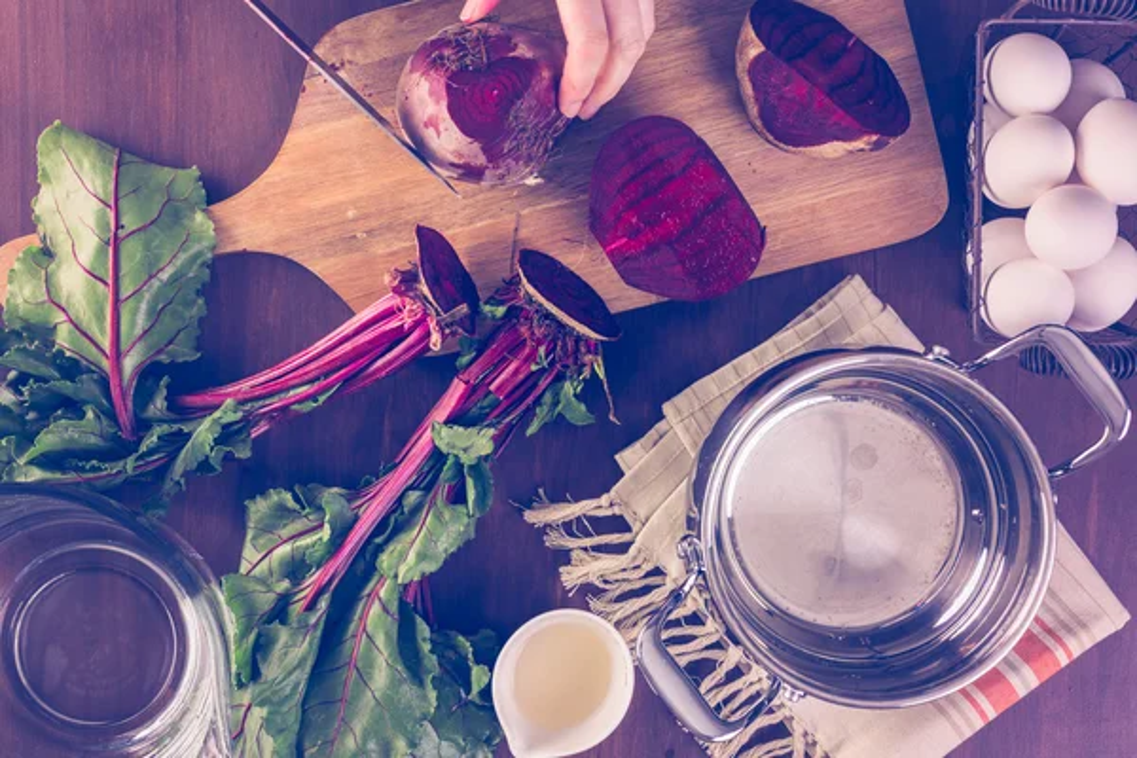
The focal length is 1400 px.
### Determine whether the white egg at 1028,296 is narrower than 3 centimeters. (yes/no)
No

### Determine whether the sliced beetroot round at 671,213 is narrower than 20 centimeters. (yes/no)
Yes

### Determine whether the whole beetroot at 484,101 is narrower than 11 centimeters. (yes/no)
Yes

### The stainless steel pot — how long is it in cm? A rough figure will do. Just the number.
28

